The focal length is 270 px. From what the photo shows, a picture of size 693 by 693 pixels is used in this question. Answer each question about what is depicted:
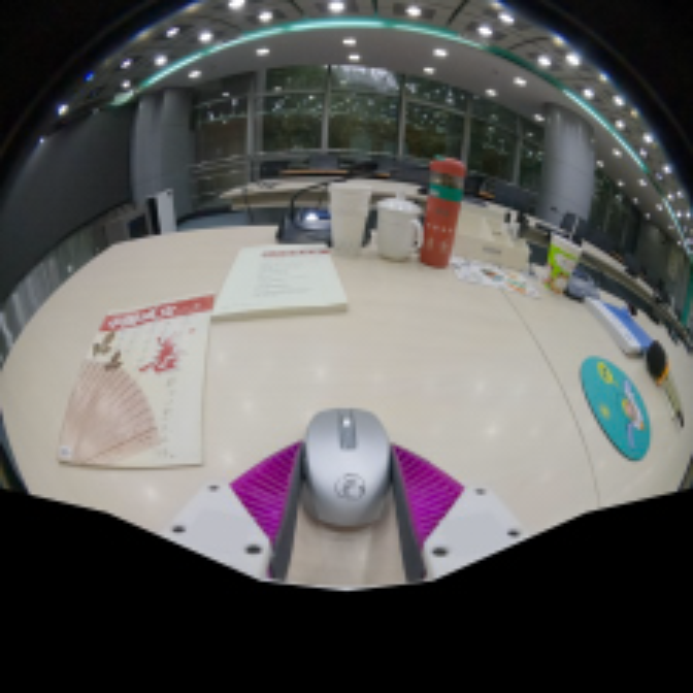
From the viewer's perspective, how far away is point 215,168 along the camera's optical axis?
3.82m

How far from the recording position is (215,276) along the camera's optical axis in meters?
0.43

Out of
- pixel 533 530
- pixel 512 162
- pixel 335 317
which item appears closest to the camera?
pixel 533 530

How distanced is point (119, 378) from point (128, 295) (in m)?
0.26

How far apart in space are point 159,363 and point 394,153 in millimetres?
5288

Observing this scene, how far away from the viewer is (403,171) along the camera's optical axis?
7.353 feet

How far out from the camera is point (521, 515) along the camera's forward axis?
15.0 centimetres

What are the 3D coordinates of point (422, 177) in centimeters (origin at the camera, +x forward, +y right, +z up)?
(223.5, 74.6, 166.2)

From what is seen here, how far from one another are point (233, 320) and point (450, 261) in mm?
454

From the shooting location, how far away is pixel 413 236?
47.1 centimetres

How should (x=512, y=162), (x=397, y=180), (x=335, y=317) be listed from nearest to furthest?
(x=335, y=317), (x=397, y=180), (x=512, y=162)

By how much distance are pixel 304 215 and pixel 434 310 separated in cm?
44.9

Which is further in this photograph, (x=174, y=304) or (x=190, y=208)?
(x=190, y=208)

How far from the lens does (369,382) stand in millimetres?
263

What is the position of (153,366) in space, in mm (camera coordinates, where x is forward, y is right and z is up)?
(251, -222, -24)

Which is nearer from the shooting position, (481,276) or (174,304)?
(174,304)

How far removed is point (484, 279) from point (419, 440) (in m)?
0.41

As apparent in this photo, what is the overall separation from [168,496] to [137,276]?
513 millimetres

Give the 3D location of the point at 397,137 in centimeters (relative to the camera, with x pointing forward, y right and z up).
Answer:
(378.9, 92.4, 380.6)

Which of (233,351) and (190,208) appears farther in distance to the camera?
(190,208)

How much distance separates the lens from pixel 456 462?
0.642ft

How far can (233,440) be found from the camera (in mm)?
201

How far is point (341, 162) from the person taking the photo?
4070 millimetres
